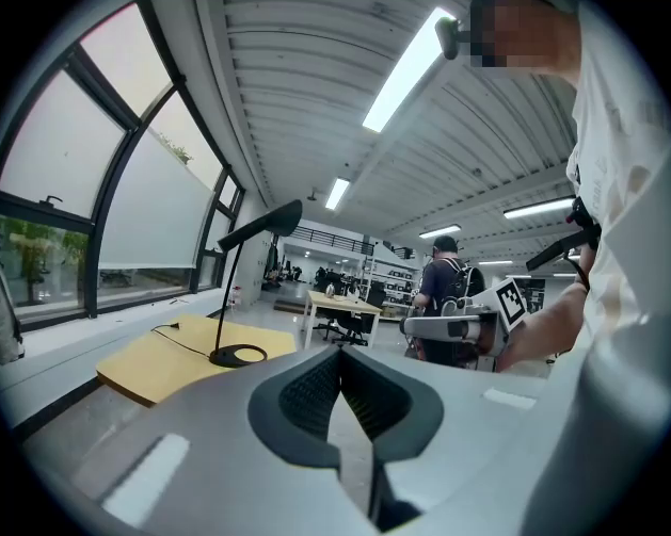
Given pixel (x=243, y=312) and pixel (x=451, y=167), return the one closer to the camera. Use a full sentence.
Between pixel (x=243, y=312) and pixel (x=451, y=167), the one closer to the camera is pixel (x=451, y=167).
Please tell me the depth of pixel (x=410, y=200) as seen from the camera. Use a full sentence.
The range from the camera to pixel (x=410, y=200) is 9.8 ft.
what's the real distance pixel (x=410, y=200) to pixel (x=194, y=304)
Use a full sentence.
Measured point to point, pixel (x=410, y=200) and pixel (x=194, y=304) are 13.4 ft apart.
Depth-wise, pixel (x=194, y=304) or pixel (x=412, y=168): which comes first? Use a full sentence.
Comparing pixel (x=194, y=304) with pixel (x=412, y=168), the nearer to the camera is pixel (x=194, y=304).
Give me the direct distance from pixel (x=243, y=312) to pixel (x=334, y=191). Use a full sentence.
The Euclidean distance from pixel (x=243, y=312) to pixel (x=334, y=191) measures 9.6 ft.
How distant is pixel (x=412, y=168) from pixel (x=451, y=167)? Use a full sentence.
Between pixel (x=451, y=167) and pixel (x=412, y=168), the distance is 1.9 ft.
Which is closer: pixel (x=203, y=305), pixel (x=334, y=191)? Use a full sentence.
Depth-wise, of pixel (x=203, y=305) and pixel (x=334, y=191), the nearer is pixel (x=203, y=305).
